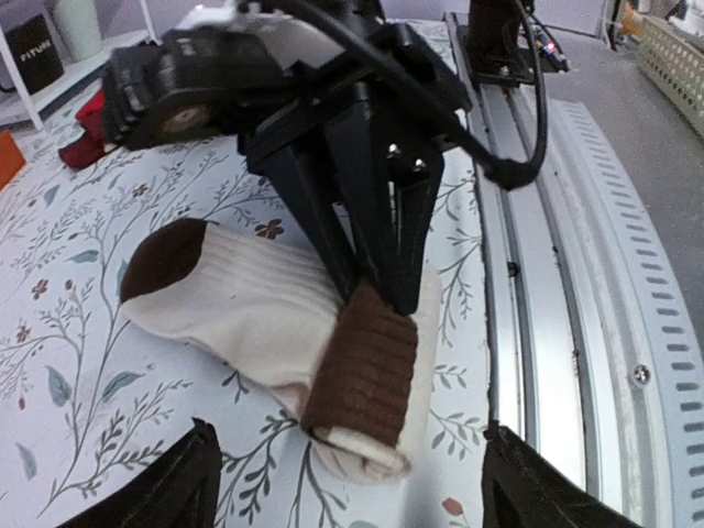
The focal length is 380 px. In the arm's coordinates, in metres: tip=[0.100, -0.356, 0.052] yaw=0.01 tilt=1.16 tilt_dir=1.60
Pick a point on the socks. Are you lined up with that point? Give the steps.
Socks: at (264, 308)
Going straight down, the gripper lands at: (352, 457)
Error right in the image ≈ -0.038 m
Error up in the image ≈ 0.064 m
Image right, in the arm's axes = (cos(yaw), sin(yaw)) = (cos(0.01), sin(0.01)) = (1.000, 0.010)
Image up, in the arm's axes = (-sin(yaw), cos(yaw)) = (-0.010, 1.000)
Move = error right * image right + error up * image up = -0.038 * (1.000, 0.010) + 0.064 * (-0.010, 1.000) = (-0.039, 0.064) m
Target = tip + move = (0.100, -0.356) + (-0.039, 0.064) = (0.061, -0.292) m
Distance to move = sqrt((-0.039)^2 + 0.064^2) = 0.075 m
Lined up (within 0.02 m)? 0.075 >= 0.02, so no
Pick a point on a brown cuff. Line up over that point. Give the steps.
Brown cuff: at (365, 369)
Going straight down, the gripper lands at: (352, 457)
Error right in the image ≈ 0.004 m
Error up in the image ≈ 0.028 m
Image right, in the arm's axes = (cos(yaw), sin(yaw)) = (cos(0.01), sin(0.01)) = (1.000, 0.010)
Image up, in the arm's axes = (-sin(yaw), cos(yaw)) = (-0.010, 1.000)
Move = error right * image right + error up * image up = 0.004 * (1.000, 0.010) + 0.028 * (-0.010, 1.000) = (0.004, 0.028) m
Target = tip + move = (0.100, -0.356) + (0.004, 0.028) = (0.104, -0.328) m
Distance to move = sqrt(0.004^2 + 0.028^2) = 0.028 m
Lined up to begin with (within 0.02 m)? 0.028 >= 0.02, so no
